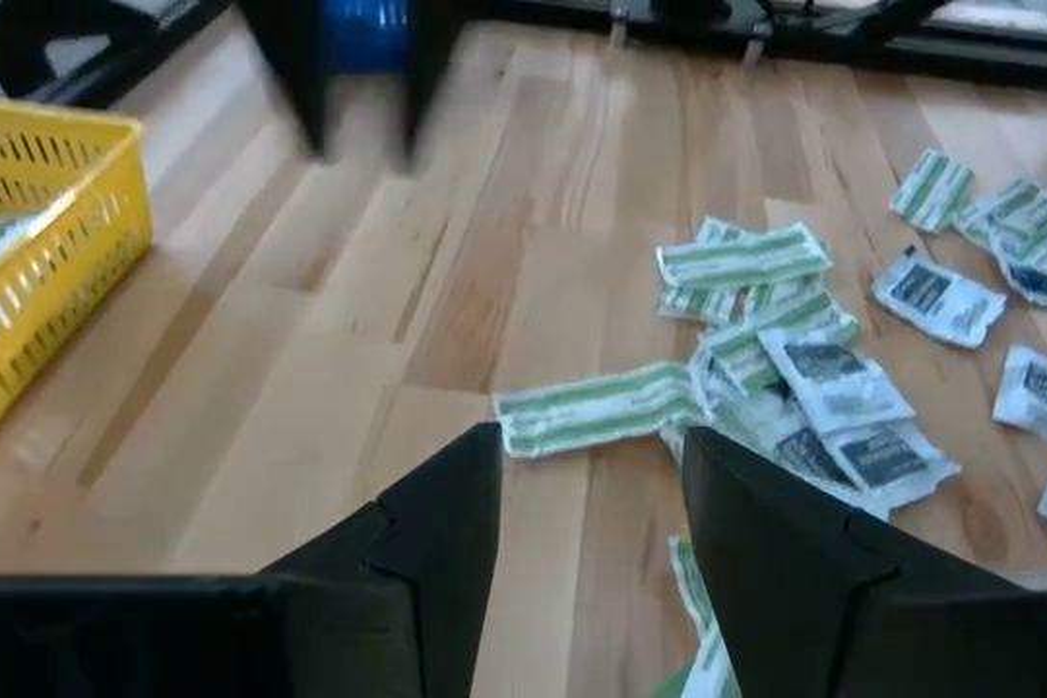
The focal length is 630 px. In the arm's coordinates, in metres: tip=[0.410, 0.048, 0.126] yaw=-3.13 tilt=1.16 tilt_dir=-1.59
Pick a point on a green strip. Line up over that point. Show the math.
Green strip: pixel (600, 410)
Going straight down, the gripper lands at: (555, 696)
Error right in the picture ≈ 0.019 m
Error up in the picture ≈ 0.108 m
Picture right, in the arm's axes = (cos(yaw), sin(yaw)) = (cos(-3.13), sin(-3.13)) = (-1.000, -0.012)
Picture up, in the arm's axes = (-sin(yaw), cos(yaw)) = (0.012, -1.000)
Move = error right × picture right + error up × picture up = 0.019 × (-1.000, -0.012) + 0.108 × (0.012, -1.000) = (-0.018, -0.108) m
New position = tip + move = (0.410, 0.048) + (-0.018, -0.108) = (0.392, -0.060) m
Length of the move = √((-0.018)² + (-0.108)²) = 0.109 m
Lined up before moving (within 0.02 m)? 0.109 ≥ 0.02, so no
